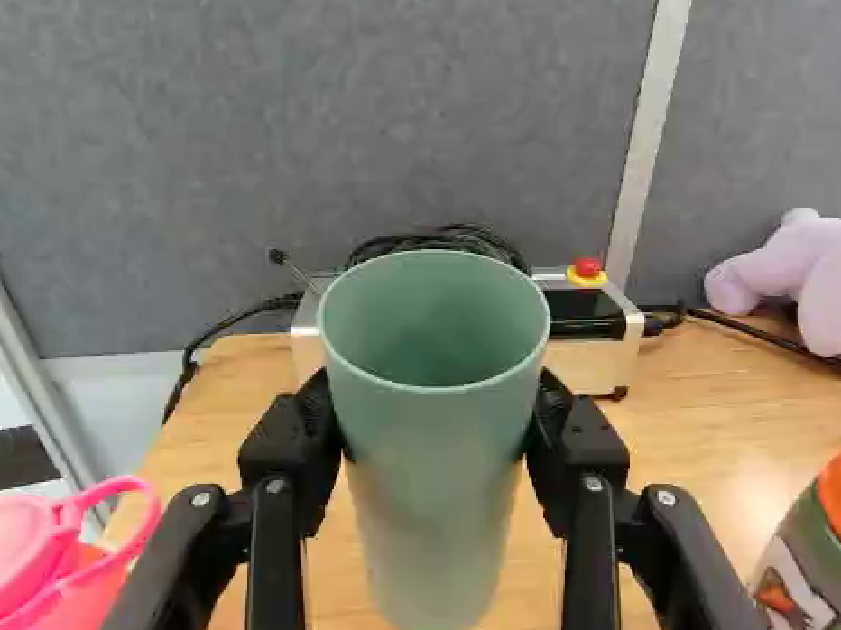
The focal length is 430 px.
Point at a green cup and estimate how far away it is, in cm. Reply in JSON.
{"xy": [437, 479], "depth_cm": 13.3}
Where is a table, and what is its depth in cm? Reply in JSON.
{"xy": [710, 432], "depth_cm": 42.0}
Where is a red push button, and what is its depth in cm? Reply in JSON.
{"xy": [587, 268], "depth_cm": 48.5}
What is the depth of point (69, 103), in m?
0.454
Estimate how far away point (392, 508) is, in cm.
14.6
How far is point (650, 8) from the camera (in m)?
0.475
